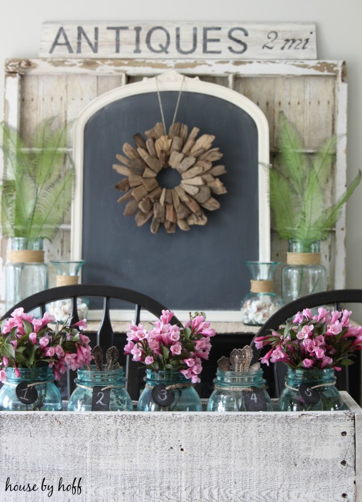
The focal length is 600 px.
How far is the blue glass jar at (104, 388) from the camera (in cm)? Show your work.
Endpoints: (67, 405), (133, 405)
Real size: about 10.1 cm
Size in the image = 133 - 67 = 66 px
Distance = focal length * real size / size in the image = 600 * 10.1 / 66 = 91.8 cm
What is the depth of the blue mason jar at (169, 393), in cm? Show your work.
Endpoints: (137, 403), (202, 407)
Real size: about 9.9 cm
Size in the image = sqrt((202 - 137)^2 + (407 - 403)^2) = 65 px
Distance = focal length * real size / size in the image = 600 * 9.9 / 65 = 91.4 cm
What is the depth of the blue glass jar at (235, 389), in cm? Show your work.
Endpoints: (206, 406), (272, 406)
Real size: about 9.8 cm
Size in the image = 272 - 206 = 66 px
Distance = focal length * real size / size in the image = 600 * 9.8 / 66 = 89.1 cm
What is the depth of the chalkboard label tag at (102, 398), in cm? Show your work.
Endpoints: (101, 385), (101, 411)
Real size: about 3.8 cm
Size in the image = 411 - 385 = 26 px
Distance = focal length * real size / size in the image = 600 * 3.8 / 26 = 87.7 cm
